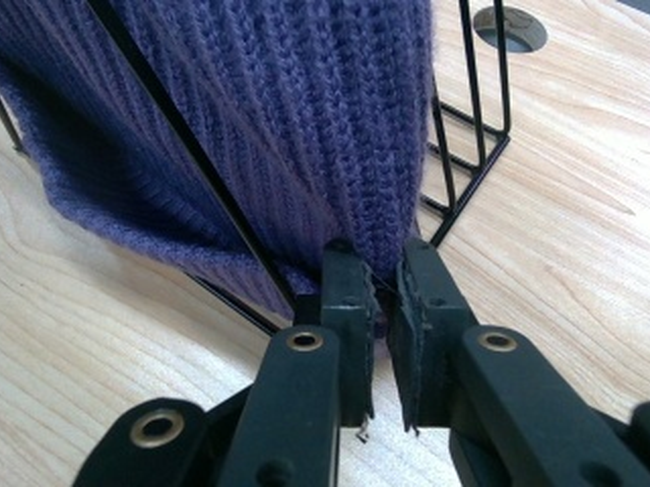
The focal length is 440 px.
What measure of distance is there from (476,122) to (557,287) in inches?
3.36

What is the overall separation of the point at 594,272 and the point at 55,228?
0.796ft

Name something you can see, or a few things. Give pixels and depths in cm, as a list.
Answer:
- rack [458,132]: 23.7 cm

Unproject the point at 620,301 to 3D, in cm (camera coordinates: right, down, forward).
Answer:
(13.1, 2.6, 19.1)

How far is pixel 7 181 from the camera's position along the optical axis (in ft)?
0.685

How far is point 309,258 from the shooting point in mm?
134

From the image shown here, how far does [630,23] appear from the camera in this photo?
29.6 centimetres

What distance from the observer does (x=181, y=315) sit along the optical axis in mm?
180

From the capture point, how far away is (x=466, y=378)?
6.8 cm

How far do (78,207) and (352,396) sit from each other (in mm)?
132

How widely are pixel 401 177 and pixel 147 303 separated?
135 millimetres

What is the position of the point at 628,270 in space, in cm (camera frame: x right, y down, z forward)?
(14.1, 1.3, 19.9)

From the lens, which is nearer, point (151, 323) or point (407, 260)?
point (407, 260)

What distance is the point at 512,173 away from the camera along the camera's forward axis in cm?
22.5

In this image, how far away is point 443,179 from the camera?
0.220 metres

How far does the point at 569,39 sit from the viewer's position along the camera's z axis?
0.929 ft

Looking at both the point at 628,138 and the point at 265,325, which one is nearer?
the point at 265,325

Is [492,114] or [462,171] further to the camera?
[492,114]
